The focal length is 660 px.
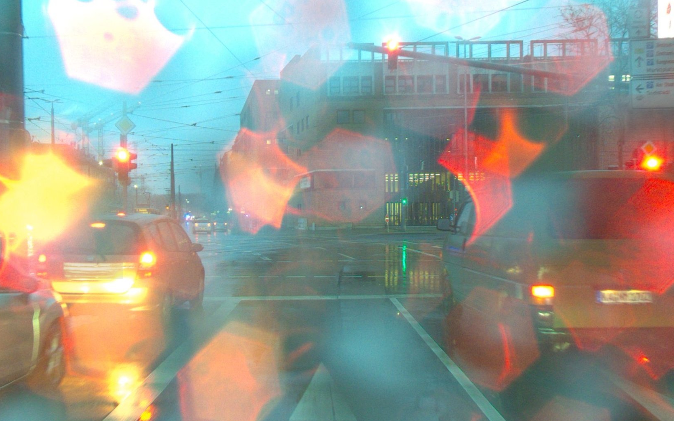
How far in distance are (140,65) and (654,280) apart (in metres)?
15.8

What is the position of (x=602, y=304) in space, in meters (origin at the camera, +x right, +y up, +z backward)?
(2.43, -0.83, -6.07)

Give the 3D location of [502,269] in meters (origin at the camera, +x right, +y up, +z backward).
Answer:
(1.57, -0.53, -6.28)

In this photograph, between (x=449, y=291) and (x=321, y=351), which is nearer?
(x=449, y=291)

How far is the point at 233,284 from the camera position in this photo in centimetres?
839

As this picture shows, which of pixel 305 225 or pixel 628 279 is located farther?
pixel 305 225

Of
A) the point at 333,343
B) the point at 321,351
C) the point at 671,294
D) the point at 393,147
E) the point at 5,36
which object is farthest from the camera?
the point at 393,147

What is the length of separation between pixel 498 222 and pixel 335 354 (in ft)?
7.75

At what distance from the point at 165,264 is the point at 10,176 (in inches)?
169

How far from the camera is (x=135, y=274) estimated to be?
8.23 meters

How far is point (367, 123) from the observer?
75225 mm

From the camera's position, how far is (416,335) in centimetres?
826

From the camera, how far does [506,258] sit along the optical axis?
6.35m

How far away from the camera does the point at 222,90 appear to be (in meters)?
19.2

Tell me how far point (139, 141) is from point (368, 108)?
5790cm

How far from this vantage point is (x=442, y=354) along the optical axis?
7238 mm

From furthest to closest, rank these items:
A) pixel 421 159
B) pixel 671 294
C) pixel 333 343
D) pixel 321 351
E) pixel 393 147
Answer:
pixel 393 147 > pixel 421 159 > pixel 333 343 > pixel 321 351 > pixel 671 294

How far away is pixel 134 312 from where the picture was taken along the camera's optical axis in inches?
324

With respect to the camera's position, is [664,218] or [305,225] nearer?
[664,218]

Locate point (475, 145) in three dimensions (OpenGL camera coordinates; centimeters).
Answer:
(1060, 472, -5053)

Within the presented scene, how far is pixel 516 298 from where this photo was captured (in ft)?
21.8

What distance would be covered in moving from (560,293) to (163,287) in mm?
4814

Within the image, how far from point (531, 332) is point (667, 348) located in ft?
3.96
